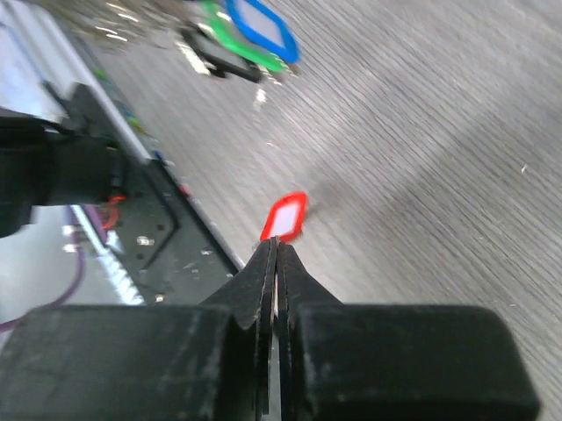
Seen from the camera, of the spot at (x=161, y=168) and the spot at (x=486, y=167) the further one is the spot at (x=161, y=168).
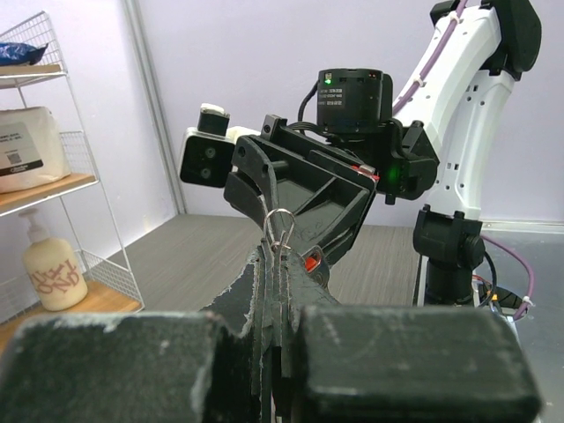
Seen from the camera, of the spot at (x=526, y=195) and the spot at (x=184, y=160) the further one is the spot at (x=526, y=195).
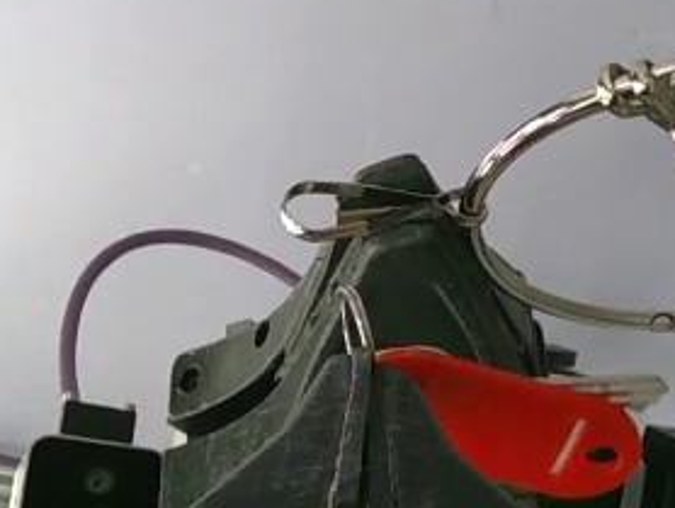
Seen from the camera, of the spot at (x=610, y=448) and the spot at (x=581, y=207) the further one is the spot at (x=581, y=207).
